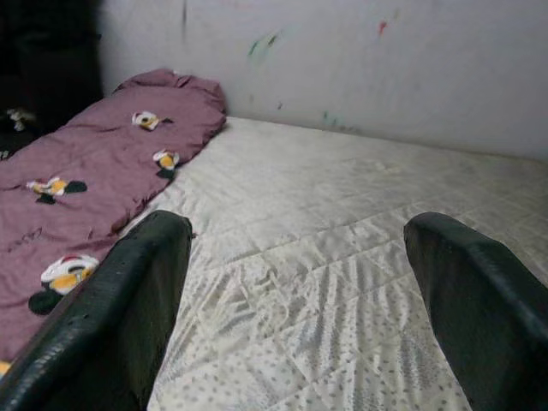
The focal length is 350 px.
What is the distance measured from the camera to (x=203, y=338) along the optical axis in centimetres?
53.8

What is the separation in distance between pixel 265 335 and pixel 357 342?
0.147 meters

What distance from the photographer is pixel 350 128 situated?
1337 millimetres

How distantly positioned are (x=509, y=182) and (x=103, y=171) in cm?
118.6

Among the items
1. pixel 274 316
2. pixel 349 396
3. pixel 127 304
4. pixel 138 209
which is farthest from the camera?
pixel 138 209

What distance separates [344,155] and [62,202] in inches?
32.09

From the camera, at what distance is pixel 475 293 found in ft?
0.231

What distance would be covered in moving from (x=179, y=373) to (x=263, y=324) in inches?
5.73

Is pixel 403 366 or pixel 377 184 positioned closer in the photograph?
pixel 403 366

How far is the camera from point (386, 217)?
2.829 feet

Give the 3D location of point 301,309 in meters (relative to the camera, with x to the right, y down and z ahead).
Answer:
(0.046, 0.183, 0.600)

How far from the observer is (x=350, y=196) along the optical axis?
0.937 m

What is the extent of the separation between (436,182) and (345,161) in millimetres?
277

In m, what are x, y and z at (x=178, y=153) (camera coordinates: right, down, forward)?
(-0.280, -0.142, 1.017)

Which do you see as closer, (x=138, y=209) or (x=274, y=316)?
(x=274, y=316)

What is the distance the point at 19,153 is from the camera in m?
0.977

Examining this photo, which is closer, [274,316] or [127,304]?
[127,304]

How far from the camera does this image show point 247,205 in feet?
2.828

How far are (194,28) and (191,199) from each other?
0.765 metres

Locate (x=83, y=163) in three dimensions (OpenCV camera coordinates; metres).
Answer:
(-0.513, -0.106, 0.935)

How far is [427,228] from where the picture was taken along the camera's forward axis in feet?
0.303

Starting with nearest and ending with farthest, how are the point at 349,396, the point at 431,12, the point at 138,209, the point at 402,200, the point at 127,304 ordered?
1. the point at 127,304
2. the point at 349,396
3. the point at 138,209
4. the point at 402,200
5. the point at 431,12

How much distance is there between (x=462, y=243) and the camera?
7.7cm
